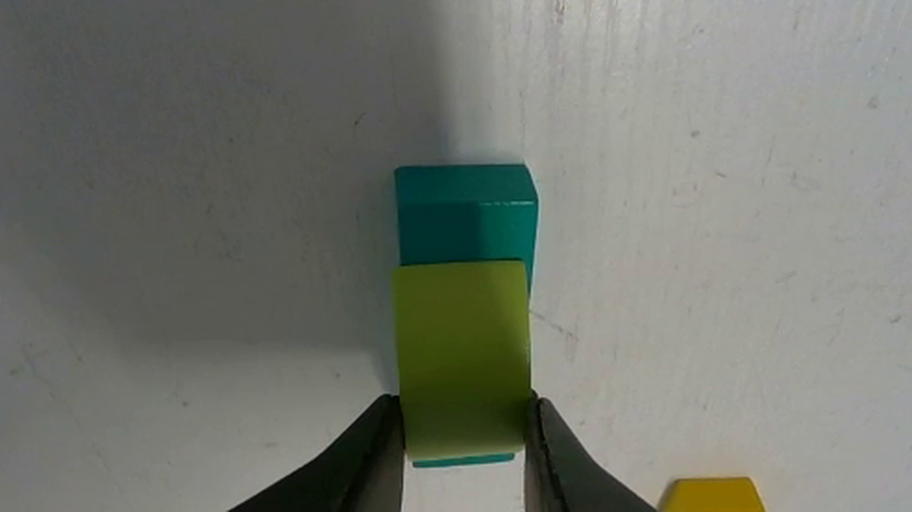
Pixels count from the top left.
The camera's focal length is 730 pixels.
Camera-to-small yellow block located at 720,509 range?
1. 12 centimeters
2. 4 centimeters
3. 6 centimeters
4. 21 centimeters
4
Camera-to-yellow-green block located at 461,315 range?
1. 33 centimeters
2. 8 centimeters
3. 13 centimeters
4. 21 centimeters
3
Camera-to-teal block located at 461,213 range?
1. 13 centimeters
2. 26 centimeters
1
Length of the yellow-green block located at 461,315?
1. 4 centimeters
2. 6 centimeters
1
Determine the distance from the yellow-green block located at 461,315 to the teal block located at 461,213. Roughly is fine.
2 centimeters
